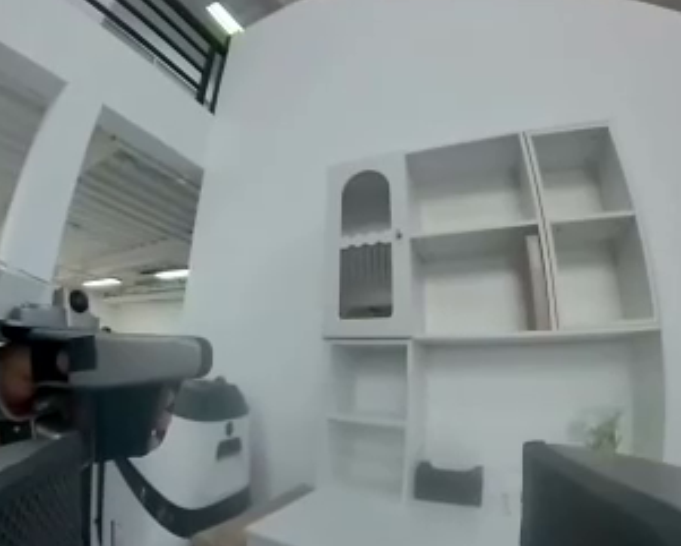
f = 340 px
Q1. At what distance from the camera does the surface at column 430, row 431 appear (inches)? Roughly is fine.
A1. 45 in

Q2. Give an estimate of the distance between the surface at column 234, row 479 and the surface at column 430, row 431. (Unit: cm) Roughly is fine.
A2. 74 cm

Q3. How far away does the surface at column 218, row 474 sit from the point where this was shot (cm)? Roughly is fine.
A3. 102 cm

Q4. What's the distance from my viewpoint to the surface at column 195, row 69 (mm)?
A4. 2287 mm

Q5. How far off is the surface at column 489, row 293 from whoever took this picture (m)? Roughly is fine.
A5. 1.21 m

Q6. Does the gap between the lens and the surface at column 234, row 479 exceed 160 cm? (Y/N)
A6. N

